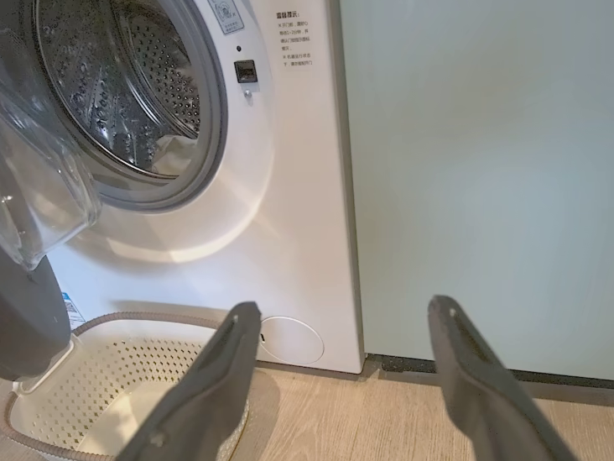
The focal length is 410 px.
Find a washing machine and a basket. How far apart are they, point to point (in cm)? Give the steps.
Washing machine: at (305, 210), depth ≈ 48.7 cm
Basket: at (129, 369), depth ≈ 68.5 cm
Difference across the image ≈ 39.9 cm
Depth difference = 68.5 − 48.7 = 19.8 cm
Total distance = √(difference across the image² + depth difference²) = √(39.9² + 19.8²) = 44.5 cm
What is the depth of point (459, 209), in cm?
44.3
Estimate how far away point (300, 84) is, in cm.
39.9
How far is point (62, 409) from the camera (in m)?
0.590
